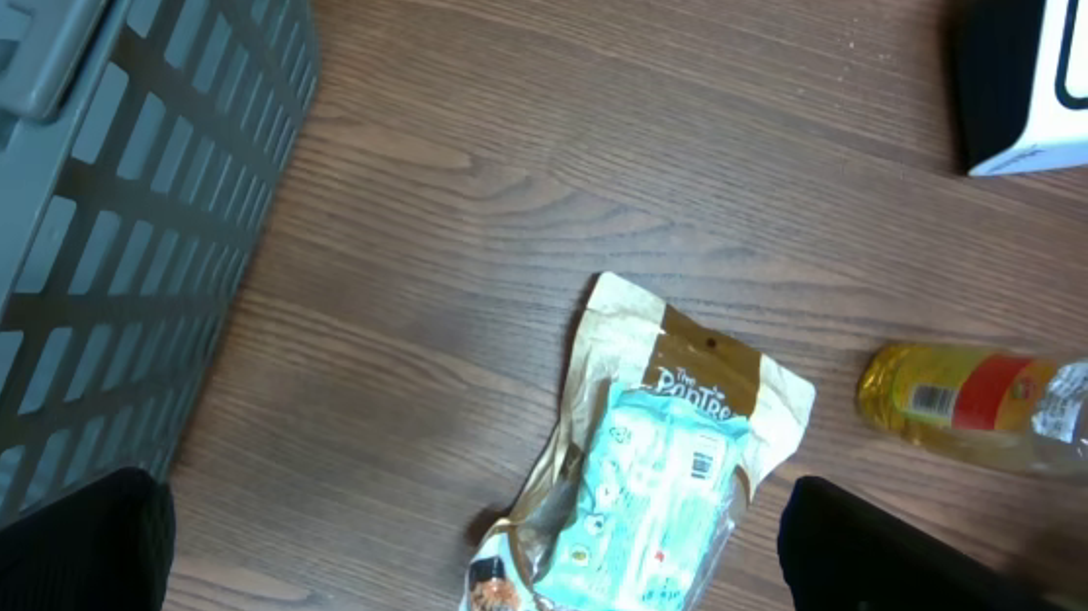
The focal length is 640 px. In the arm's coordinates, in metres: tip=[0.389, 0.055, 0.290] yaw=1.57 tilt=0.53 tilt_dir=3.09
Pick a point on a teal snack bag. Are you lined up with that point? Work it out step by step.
Teal snack bag: at (682, 410)
Going straight down, the gripper lands at: (448, 373)
Error right in the image ≈ 0.129 m
Error up in the image ≈ -0.016 m
Image right, in the arm's axes = (cos(yaw), sin(yaw)) = (cos(1.57), sin(1.57)) = (0.001, 1.000)
Image up, in the arm's axes = (-sin(yaw), cos(yaw)) = (-1.000, 0.001)
Move = error right × image right + error up × image up = 0.129 × (0.001, 1.000) + (-0.016) × (-1.000, 0.001) = (0.016, 0.129) m
New position = tip + move = (0.389, 0.055) + (0.016, 0.129) = (0.405, 0.184) m
Length of the move = √(0.016² + 0.129²) = 0.130 m
Lined up (within 0.02 m)? 0.130 ≥ 0.02, so no
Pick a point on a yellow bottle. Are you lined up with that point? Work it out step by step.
Yellow bottle: at (981, 405)
Going straight down, the gripper lands at: (448, 373)
Error right in the image ≈ 0.264 m
Error up in the image ≈ -0.008 m
Image right, in the arm's axes = (cos(yaw), sin(yaw)) = (cos(1.57), sin(1.57)) = (0.001, 1.000)
Image up, in the arm's axes = (-sin(yaw), cos(yaw)) = (-1.000, 0.001)
Move = error right × image right + error up × image up = 0.264 × (0.001, 1.000) + (-0.008) × (-1.000, 0.001) = (0.008, 0.264) m
New position = tip + move = (0.389, 0.055) + (0.008, 0.264) = (0.397, 0.319) m
Length of the move = √(0.008² + 0.264²) = 0.264 m
Lined up (within 0.02 m)? 0.264 ≥ 0.02, so no
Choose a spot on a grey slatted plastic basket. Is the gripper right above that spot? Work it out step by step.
Grey slatted plastic basket: at (79, 65)
Going straight down, the gripper lands at: (448, 373)
Error right in the image ≈ -0.084 m
Error up in the image ≈ 0.084 m
Image right, in the arm's axes = (cos(yaw), sin(yaw)) = (cos(1.57), sin(1.57)) = (0.001, 1.000)
Image up, in the arm's axes = (-sin(yaw), cos(yaw)) = (-1.000, 0.001)
Move = error right × image right + error up × image up = -0.084 × (0.001, 1.000) + 0.084 × (-1.000, 0.001) = (-0.084, -0.084) m
New position = tip + move = (0.389, 0.055) + (-0.084, -0.084) = (0.305, -0.029) m
Length of the move = √((-0.084)² + (-0.084)²) = 0.119 m
Lined up (within 0.02 m)? 0.119 ≥ 0.02, so no
